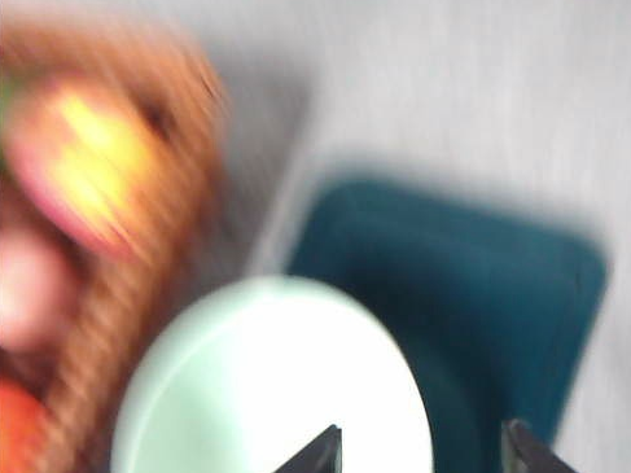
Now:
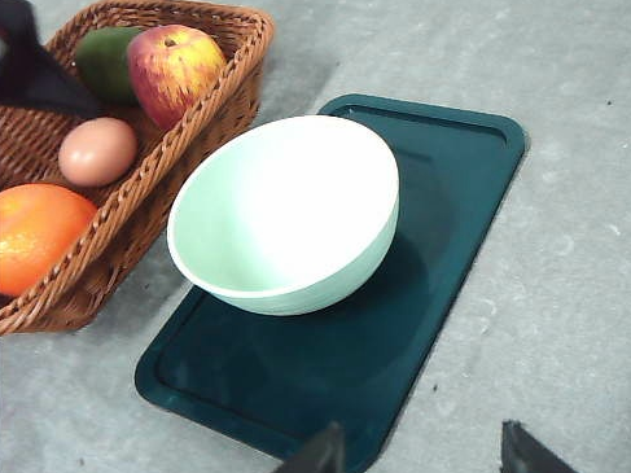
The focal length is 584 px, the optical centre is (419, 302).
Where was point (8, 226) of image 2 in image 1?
out of view
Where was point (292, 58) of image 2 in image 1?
[255, 76]
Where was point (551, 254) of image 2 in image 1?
out of view
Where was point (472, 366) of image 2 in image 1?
out of view
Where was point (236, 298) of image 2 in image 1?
out of view
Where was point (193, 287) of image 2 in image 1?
out of view
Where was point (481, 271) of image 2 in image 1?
out of view
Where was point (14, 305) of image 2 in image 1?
out of view
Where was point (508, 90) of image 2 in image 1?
[580, 158]
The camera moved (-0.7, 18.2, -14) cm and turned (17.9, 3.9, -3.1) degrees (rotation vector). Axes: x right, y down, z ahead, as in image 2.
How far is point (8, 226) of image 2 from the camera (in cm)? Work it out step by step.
Match in image 1: out of view, so can't triangulate
Depth by eye ≈ 34.4 cm
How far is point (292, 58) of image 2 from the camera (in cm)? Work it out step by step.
Match in image 1: (255, 76)
Lens distortion: small
Corrected for the turn = (255, 76) rotated by (-17.9, -3.9, 3.1) degrees = (231, 257)
Disparity in y = 257 − 58 = 199 px
Pixels from centre = 257 − 302 = -45 px
Depth = (focal length × move down − pixels from centre × move ahead) ÷ disparity = (584 × 18.2 − (-45) × (-14)) ÷ 199 = (10628.8 − 630) ÷ 199 = 9998.8 ÷ 199 = 50.2 cm
